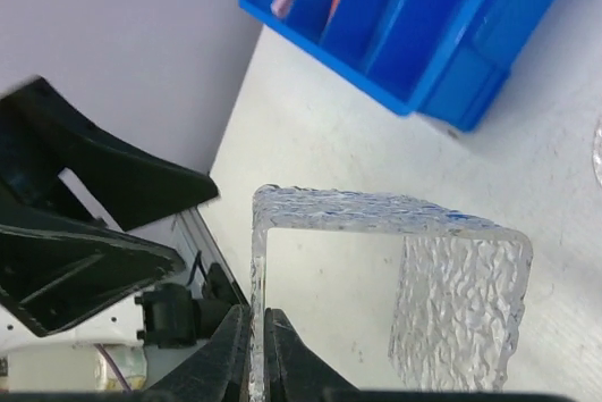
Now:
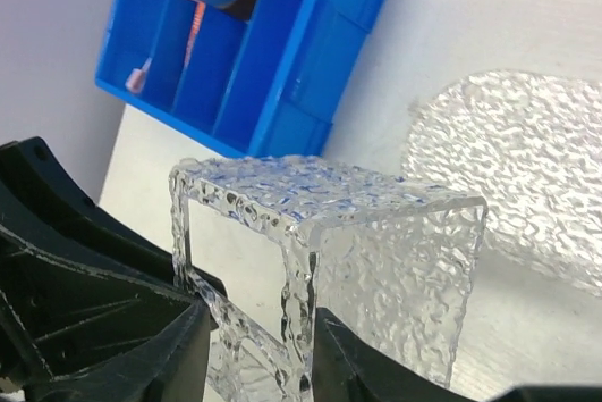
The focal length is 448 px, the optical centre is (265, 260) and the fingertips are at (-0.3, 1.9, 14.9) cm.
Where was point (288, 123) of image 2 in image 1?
[461, 70]
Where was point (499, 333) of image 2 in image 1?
out of view
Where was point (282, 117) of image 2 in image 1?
[456, 62]
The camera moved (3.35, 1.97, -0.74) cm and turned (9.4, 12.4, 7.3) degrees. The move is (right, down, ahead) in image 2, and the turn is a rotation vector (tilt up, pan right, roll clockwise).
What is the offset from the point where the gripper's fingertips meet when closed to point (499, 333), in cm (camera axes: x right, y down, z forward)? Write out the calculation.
In image 1: out of view, so can't triangulate
Depth by eye ≈ 29.8 cm
Right of the camera = (x - centre x) × depth / focal length = (499 - 265) × 29.8 / 448 = 15.6 cm
Down from the camera = (y - centre y) × depth / focal length = (333 - 260) × 29.8 / 448 = 4.9 cm
Offset = (right, down, depth) - fingertips = (15.6, 4.9, 29.8) - (-0.3, 1.9, 14.9) = (15.9, 3.0, 14.9) cm
Between the fingers? no
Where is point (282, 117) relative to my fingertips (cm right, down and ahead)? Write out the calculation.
In image 1: (456, 62)
Lens distortion: small
Without the rotation = (456, 62) rotated by (-9.4, -12.4, -7.3) degrees = (324, 139)
Disparity in x = 324 - 282 = 42 px
Pixels from centre = 324 - 265 = 59 px
Depth = (focal length × move right - pixels from centre × move ahead) / disparity = (448 × 3.35 - 59 × (-0.74)) / 42 = (1500.8 - (-43.66)) / 42 = 1544.46 / 42 = 36.8 cm
Right of the camera = (x - centre x) × depth / focal length = (282 - 265) × 36.8 / 448 = 1.4 cm
Down from the camera = (y - centre y) × depth / focal length = (117 - 260) × 36.8 / 448 = -11.7 cm
Offset = (right, down, depth) - fingertips = (1.4, -11.7, 36.8) - (-0.3, 1.9, 14.9) = (1.7, -13.6, 21.9) cm
Between the fingers? no
